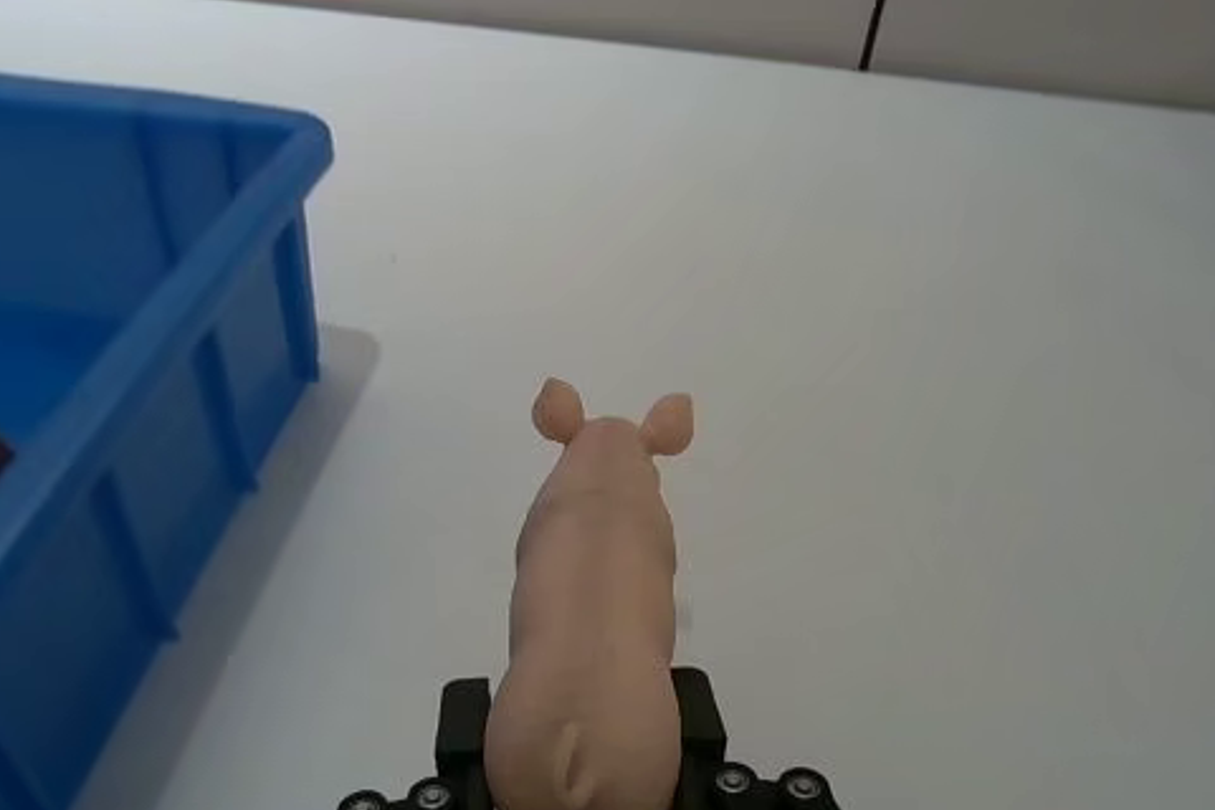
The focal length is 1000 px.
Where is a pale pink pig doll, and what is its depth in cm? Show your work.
Position in the image: (591, 580)
Endpoints: (511, 634), (672, 651)
Size in pixels = √((672 − 511)² + (651 − 634)²) = 162 px
Real size ≈ 2.6 cm
Distance from the camera = focal length × real size / size in pixels = 1000 × 2.6 / 162 = 16.0 cm
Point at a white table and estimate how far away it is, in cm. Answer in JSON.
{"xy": [1059, 353], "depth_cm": 32.2}
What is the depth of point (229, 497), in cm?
24.9
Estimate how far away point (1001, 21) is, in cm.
45.3
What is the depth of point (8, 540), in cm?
15.0
